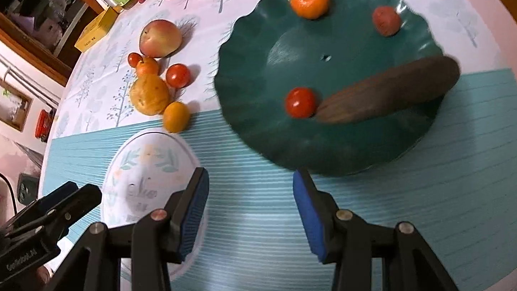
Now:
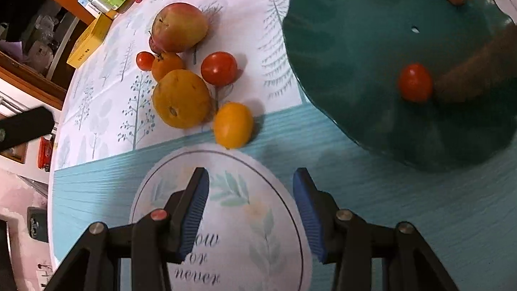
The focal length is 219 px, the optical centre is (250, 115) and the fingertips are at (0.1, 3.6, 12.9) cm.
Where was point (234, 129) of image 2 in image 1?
[173, 120]
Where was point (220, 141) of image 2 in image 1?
[165, 126]
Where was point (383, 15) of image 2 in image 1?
[301, 45]
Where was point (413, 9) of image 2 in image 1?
[332, 41]
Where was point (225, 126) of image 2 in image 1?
[168, 118]
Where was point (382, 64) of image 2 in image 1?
[285, 86]
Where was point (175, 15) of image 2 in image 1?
[155, 31]
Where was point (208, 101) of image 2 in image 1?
[167, 98]
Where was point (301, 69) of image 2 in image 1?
[222, 85]
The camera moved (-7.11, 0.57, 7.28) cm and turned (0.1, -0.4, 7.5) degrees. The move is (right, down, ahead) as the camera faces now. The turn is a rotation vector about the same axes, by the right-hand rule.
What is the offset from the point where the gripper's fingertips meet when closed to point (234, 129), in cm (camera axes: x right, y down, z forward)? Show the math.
In image 1: (173, 120)
Lens distortion: too large to triangulate
Depth by eye: about 16.2 cm
Right of the camera = (x - centre x) * depth / focal length = (234 - 250) * 16.2 / 219 = -1.2 cm
Down from the camera = (y - centre y) * depth / focal length = (129 - 115) * 16.2 / 219 = 1.0 cm
Offset = (right, down, depth) - fingertips = (-1.2, 1.0, 16.2) - (0.1, 3.6, 12.9) = (-1.3, -2.6, 3.3) cm
Between the fingers? no
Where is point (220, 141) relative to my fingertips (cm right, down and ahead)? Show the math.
In image 1: (165, 126)
Lens distortion: too large to triangulate
Depth by eye: about 16.8 cm
Right of the camera = (x - centre x) * depth / focal length = (220 - 250) * 16.8 / 219 = -2.3 cm
Down from the camera = (y - centre y) * depth / focal length = (141 - 115) * 16.8 / 219 = 2.0 cm
Offset = (right, down, depth) - fingertips = (-2.3, 2.0, 16.8) - (0.1, 3.6, 12.9) = (-2.4, -1.6, 3.9) cm
Between the fingers? no
